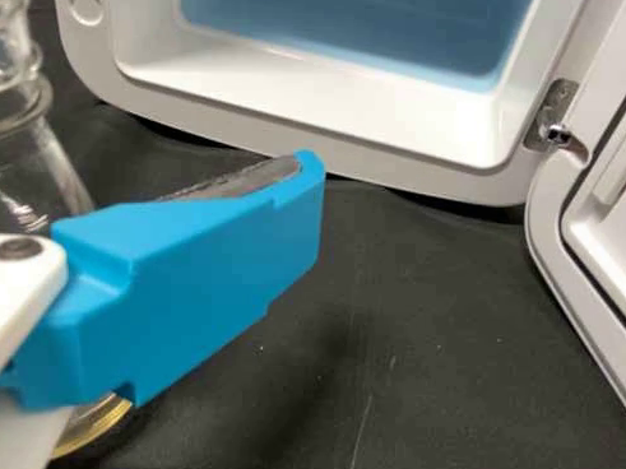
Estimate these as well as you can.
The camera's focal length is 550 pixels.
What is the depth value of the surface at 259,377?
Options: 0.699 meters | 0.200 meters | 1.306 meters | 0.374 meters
0.200 meters
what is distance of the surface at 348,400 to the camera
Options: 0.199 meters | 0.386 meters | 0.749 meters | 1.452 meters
0.199 meters
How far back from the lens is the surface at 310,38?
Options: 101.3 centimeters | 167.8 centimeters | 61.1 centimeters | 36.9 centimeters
36.9 centimeters
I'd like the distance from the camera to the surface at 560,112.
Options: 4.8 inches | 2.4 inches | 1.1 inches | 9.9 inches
9.9 inches
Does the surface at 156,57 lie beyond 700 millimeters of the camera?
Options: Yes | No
No
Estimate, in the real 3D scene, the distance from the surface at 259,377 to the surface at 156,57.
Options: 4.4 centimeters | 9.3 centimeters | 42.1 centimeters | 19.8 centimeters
19.8 centimeters
